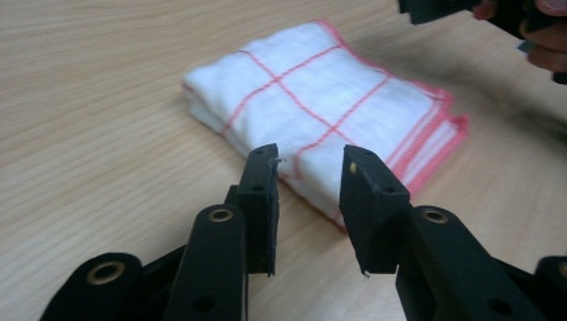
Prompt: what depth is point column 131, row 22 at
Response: Around 8.6 inches

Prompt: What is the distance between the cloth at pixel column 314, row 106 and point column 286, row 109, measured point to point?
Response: Around 0.7 inches

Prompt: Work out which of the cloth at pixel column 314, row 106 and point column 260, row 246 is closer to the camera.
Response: Point column 260, row 246

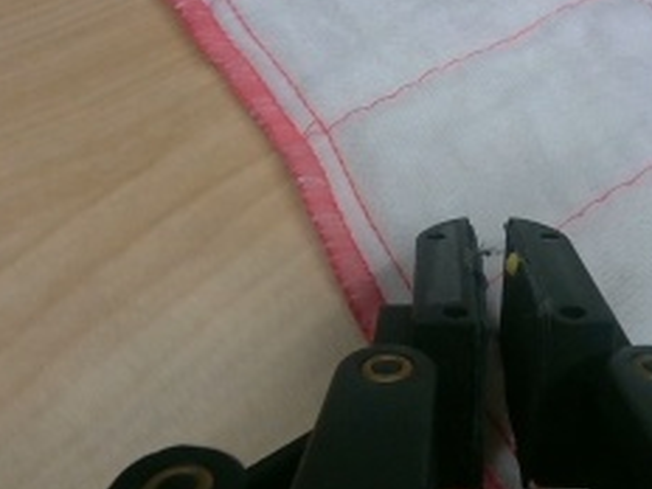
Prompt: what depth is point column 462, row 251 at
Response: Around 3.5 inches

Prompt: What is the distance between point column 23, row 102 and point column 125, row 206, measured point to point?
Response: Around 1.6 inches

